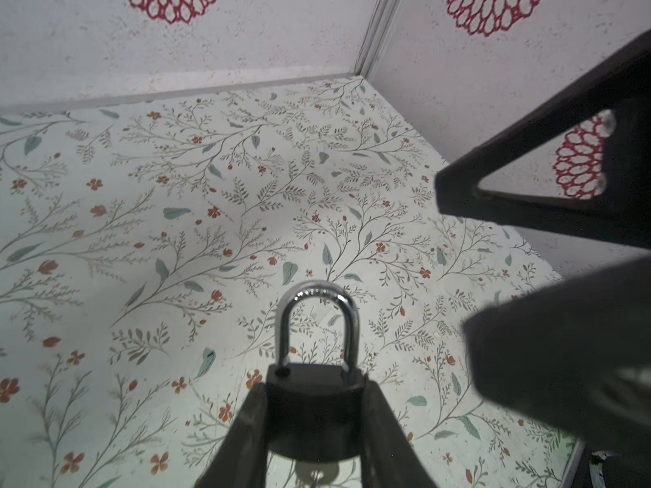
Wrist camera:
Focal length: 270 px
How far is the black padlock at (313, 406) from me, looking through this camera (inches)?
3.4 inches
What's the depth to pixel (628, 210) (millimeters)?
98 millimeters
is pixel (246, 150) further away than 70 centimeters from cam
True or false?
false
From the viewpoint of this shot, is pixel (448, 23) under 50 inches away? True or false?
true
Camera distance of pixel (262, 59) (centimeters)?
55.4 centimeters
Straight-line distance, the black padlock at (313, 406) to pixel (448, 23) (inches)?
28.0 inches
